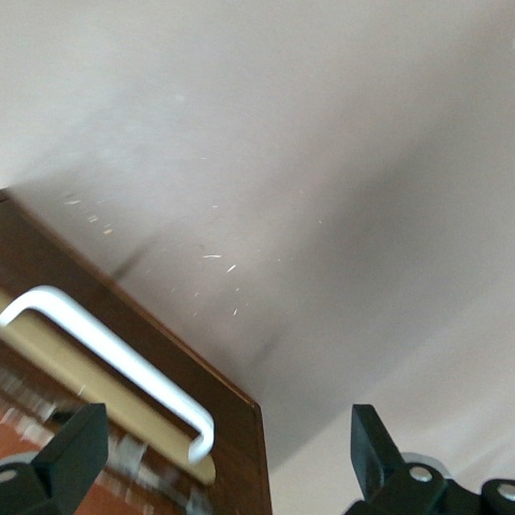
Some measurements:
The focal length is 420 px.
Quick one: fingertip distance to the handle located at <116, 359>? roughly 135 millimetres
